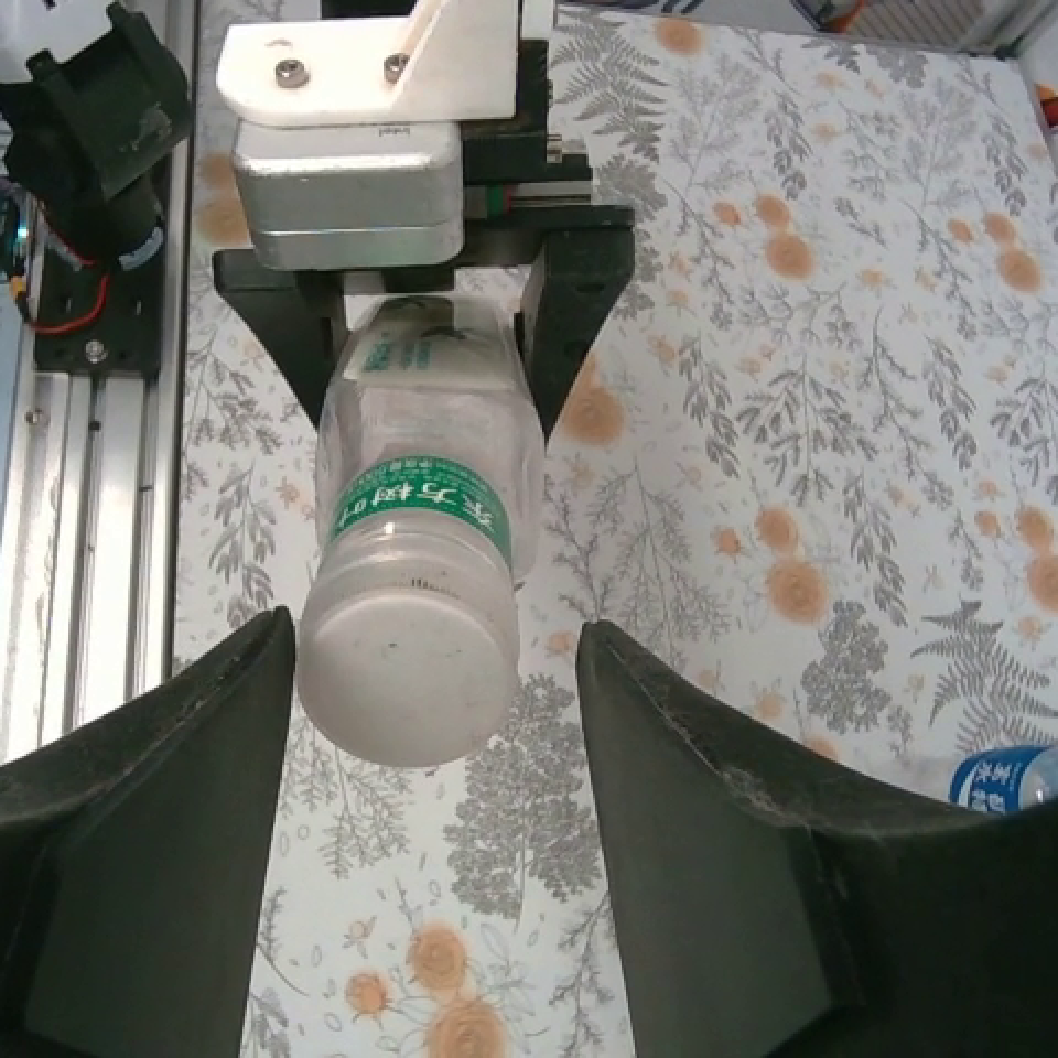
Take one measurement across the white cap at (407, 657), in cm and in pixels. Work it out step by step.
Real span ≈ 4.0 cm
Opposite edges: (407, 556), (407, 765)
Span in the image = 765 - 556 = 209 px
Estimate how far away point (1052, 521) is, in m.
0.605
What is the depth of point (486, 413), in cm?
21.6
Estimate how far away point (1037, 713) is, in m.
0.550
